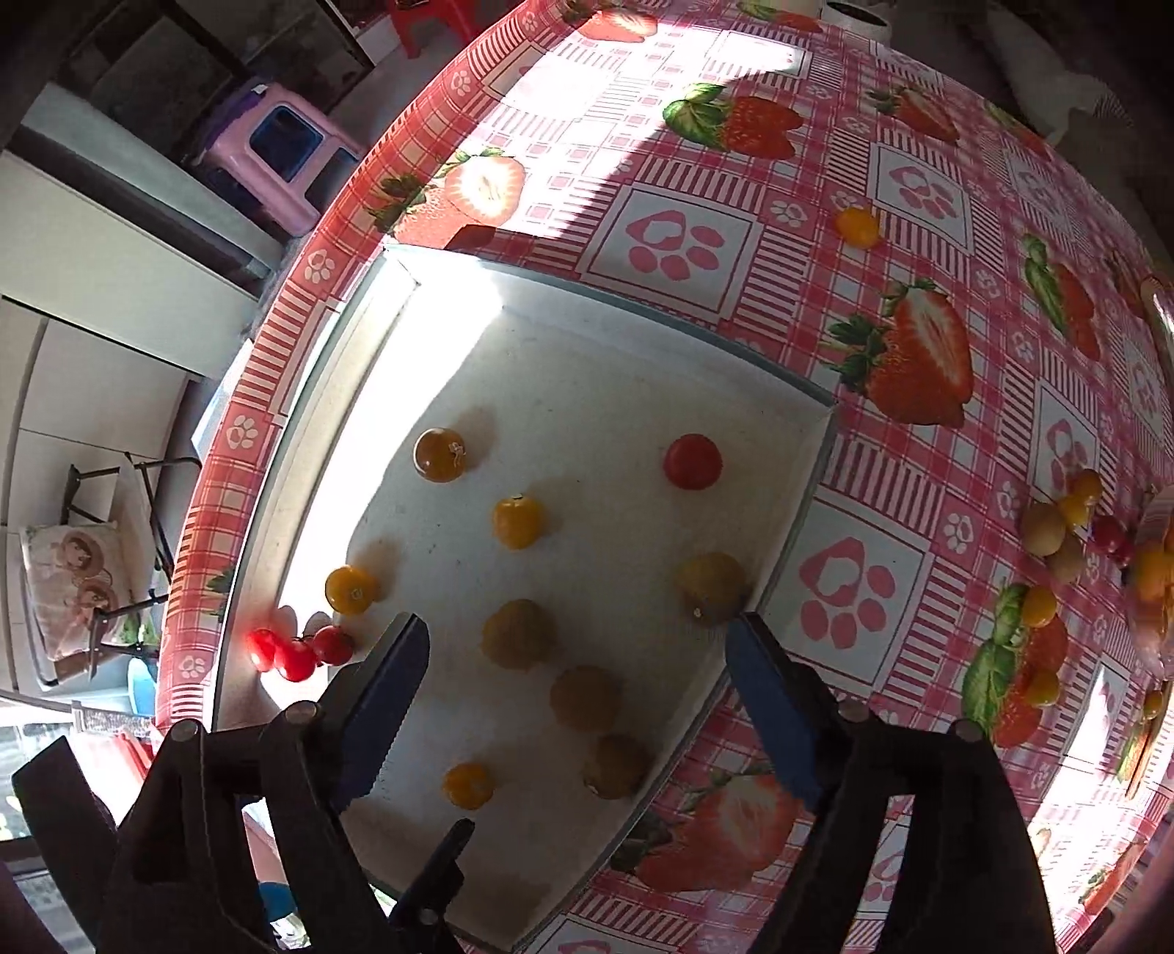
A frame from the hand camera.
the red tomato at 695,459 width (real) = 2.2 cm
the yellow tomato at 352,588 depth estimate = 17.7 cm
